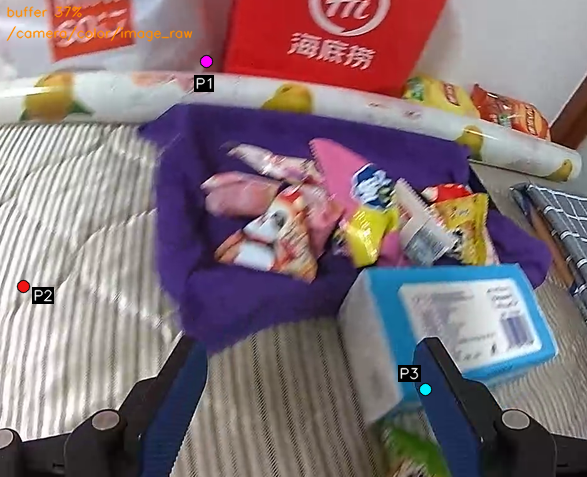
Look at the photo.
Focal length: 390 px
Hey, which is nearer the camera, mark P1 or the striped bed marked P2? striped bed marked P2
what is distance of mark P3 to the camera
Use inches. 4.0
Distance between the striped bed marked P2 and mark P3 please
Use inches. 10.5
